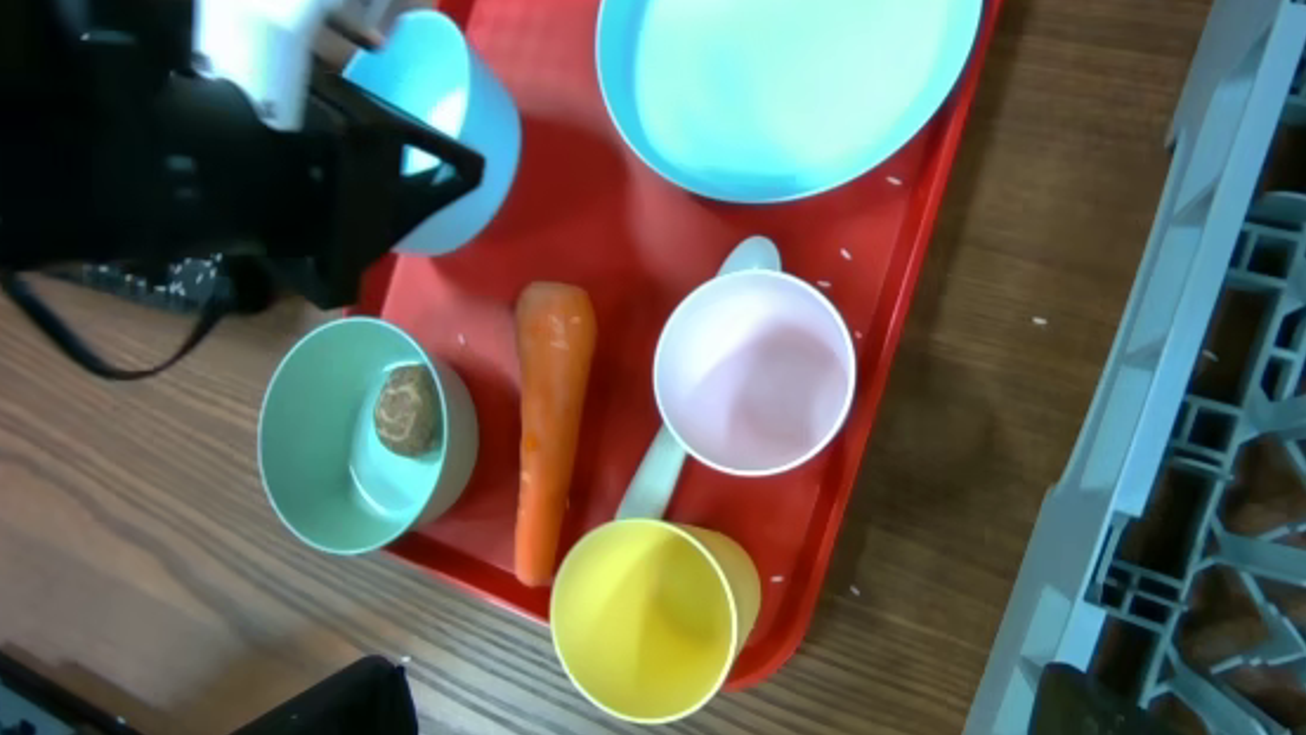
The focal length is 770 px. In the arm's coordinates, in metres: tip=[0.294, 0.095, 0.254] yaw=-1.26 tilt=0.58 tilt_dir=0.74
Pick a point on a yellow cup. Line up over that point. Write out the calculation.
Yellow cup: pixel (655, 587)
Going straight down, the gripper lands at: (870, 545)
Error right in the image: about -0.096 m
Error up in the image: about -0.020 m
Image right, in the arm's axes = (cos(yaw), sin(yaw)) = (cos(-1.26), sin(-1.26)) = (0.306, -0.952)
Image up, in the arm's axes = (-sin(yaw), cos(yaw)) = (0.952, 0.306)
Move = error right * image right + error up * image up = -0.096 * (0.306, -0.952) + (-0.020) * (0.952, 0.306) = (-0.048, 0.085) m
Target = tip + move = (0.294, 0.095) + (-0.048, 0.085) = (0.246, 0.180) m
Length of the move = sqrt((-0.048)^2 + 0.085^2) = 0.098 m
Lined up already (within 0.02 m)? 0.098 >= 0.02, so no
